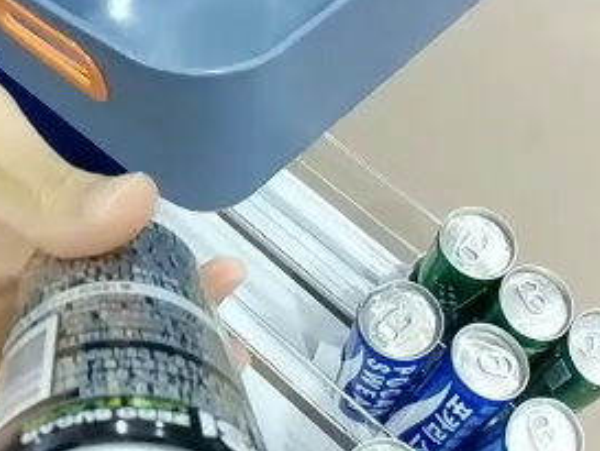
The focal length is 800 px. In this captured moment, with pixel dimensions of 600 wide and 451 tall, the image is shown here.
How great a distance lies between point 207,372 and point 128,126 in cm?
17.9

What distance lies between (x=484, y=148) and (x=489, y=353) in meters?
0.298

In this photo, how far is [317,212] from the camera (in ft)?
2.148

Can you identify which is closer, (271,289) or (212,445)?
(212,445)

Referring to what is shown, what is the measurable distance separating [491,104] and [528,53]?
0.291 feet

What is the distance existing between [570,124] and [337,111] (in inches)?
18.55

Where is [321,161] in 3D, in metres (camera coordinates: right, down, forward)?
(0.020, -0.055, 0.685)

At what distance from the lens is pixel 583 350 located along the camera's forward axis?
0.472 m

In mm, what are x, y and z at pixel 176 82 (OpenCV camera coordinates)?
(-42, -50, 269)

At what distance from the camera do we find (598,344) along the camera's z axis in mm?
477

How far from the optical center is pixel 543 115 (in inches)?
29.39

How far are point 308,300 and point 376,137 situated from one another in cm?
17.5

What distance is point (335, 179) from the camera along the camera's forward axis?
0.678 m

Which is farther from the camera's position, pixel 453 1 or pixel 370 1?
pixel 453 1

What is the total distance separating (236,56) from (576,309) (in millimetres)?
399

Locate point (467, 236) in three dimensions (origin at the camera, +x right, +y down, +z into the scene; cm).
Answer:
(10.8, 0.7, 50.5)

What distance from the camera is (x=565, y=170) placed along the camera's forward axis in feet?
2.354

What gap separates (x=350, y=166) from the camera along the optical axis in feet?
2.252

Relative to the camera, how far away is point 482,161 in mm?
708

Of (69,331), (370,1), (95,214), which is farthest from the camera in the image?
(370,1)

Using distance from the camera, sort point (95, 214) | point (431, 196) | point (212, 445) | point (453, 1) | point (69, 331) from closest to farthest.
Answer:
point (212, 445)
point (69, 331)
point (95, 214)
point (453, 1)
point (431, 196)

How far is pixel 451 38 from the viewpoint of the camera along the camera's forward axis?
0.778 metres
